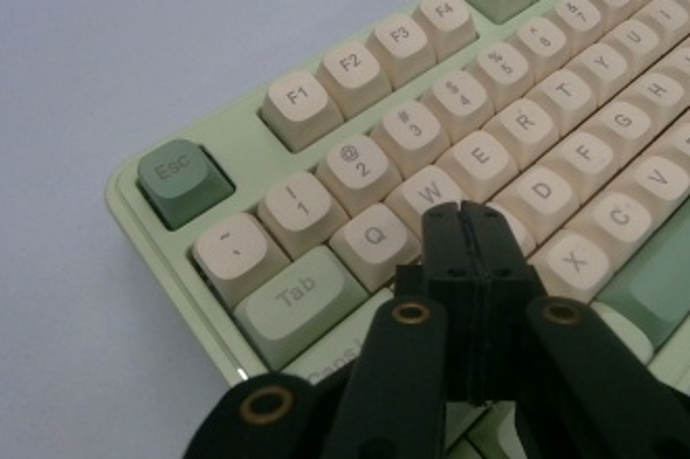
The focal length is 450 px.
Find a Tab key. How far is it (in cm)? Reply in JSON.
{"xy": [290, 297], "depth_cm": 10.0}
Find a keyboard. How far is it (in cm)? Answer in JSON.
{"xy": [551, 142], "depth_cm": 12.8}
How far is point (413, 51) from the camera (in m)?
0.133
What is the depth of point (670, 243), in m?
0.114
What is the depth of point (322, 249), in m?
0.108
